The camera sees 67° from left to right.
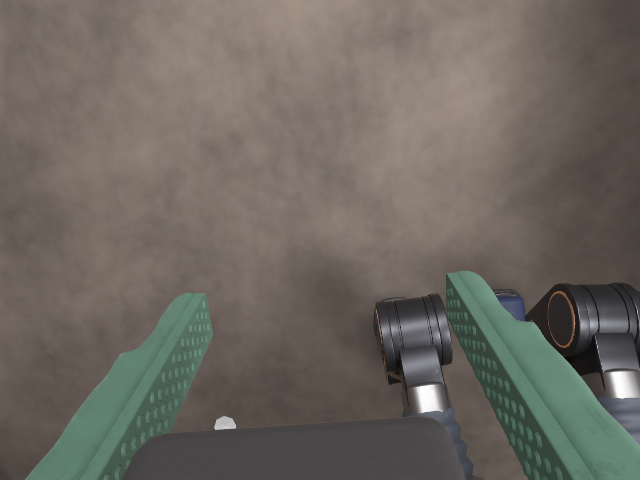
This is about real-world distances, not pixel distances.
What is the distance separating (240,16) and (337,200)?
16.97 inches

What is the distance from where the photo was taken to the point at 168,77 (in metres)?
1.023

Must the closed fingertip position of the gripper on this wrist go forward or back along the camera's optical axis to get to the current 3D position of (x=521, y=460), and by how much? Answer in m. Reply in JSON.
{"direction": "back", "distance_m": 0.065}

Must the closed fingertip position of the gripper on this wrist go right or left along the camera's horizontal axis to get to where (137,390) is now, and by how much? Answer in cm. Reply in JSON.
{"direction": "left", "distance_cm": 4.5}

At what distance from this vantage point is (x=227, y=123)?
1051 millimetres

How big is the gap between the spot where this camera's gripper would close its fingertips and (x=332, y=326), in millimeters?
1050

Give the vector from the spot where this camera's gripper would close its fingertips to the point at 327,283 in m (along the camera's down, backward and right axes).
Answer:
(0.082, -0.997, 0.016)

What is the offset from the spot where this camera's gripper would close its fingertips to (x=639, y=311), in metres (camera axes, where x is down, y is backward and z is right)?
(0.083, -0.547, 0.467)

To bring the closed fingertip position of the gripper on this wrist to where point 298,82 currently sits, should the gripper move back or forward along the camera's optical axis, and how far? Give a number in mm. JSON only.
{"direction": "forward", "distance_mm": 856}

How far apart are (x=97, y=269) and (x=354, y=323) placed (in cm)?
63.2

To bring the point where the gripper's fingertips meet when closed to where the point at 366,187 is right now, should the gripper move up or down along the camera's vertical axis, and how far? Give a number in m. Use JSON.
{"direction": "up", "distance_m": 0.140}

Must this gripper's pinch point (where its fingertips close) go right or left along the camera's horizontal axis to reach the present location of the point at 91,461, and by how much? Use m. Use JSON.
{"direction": "left", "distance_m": 0.046}

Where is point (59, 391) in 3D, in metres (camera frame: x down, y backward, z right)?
(0.395, -1.268, -0.680)

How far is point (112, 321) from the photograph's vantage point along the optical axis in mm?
1203

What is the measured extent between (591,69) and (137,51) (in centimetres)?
94.2

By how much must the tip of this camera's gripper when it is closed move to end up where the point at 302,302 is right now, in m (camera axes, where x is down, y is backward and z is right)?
(0.130, -1.013, -0.045)

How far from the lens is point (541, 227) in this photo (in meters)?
1.114

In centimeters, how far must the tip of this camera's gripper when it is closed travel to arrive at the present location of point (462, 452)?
60.1

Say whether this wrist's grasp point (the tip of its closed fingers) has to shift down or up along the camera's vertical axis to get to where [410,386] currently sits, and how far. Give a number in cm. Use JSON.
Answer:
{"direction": "down", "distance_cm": 19.0}

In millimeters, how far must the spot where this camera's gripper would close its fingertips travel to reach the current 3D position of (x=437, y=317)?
595
